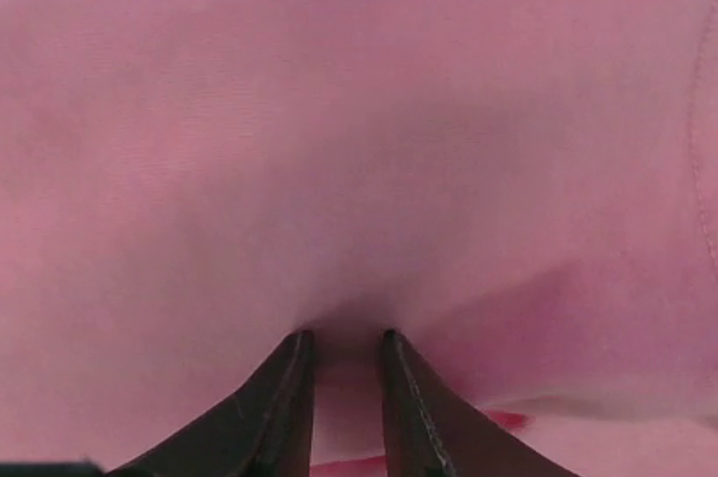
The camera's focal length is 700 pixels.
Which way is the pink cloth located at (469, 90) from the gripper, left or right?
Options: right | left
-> right
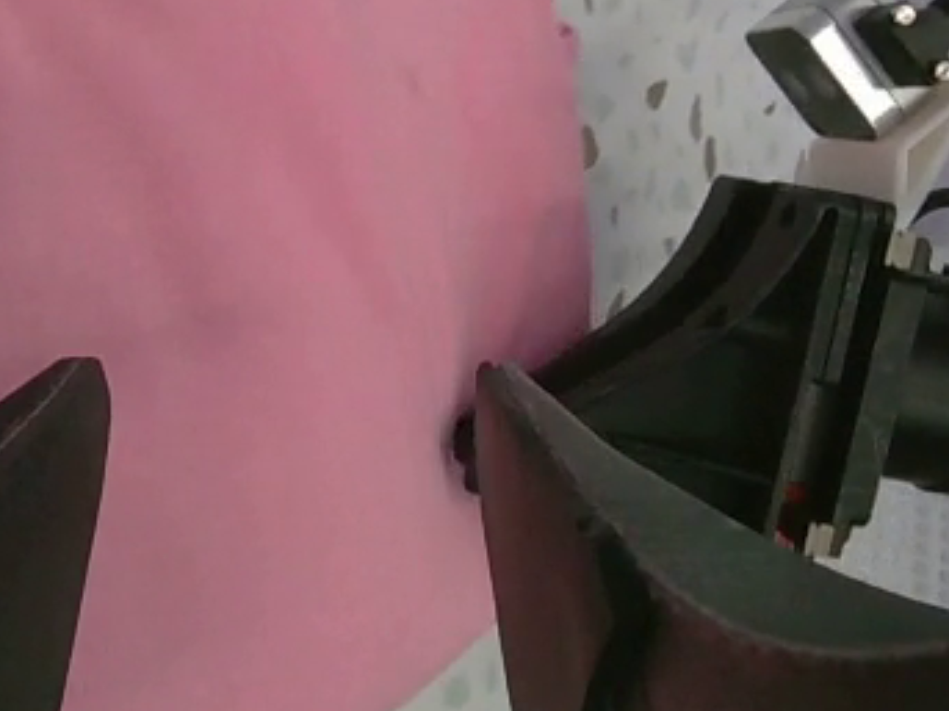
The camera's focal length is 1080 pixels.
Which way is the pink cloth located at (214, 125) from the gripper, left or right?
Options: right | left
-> left
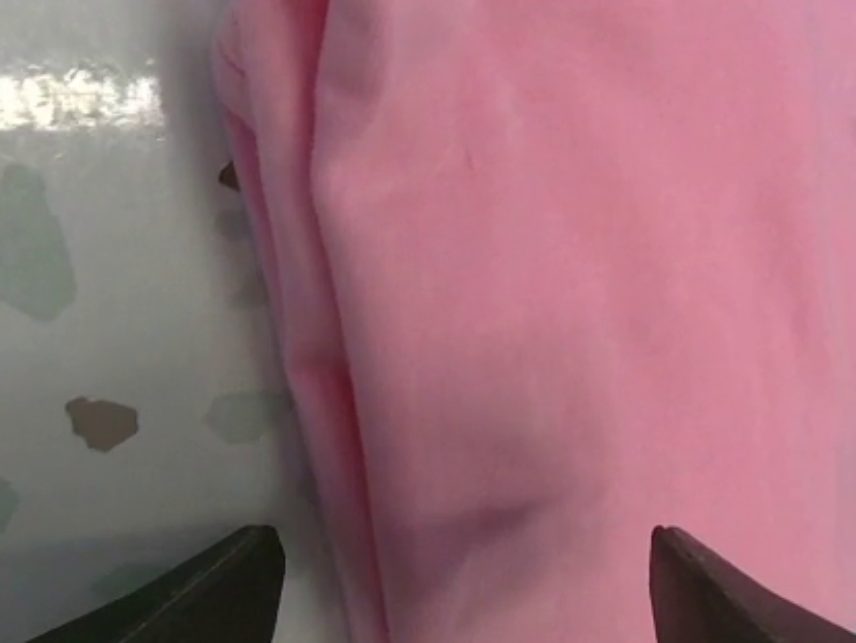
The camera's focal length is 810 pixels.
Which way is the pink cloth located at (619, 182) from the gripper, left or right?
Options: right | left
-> right
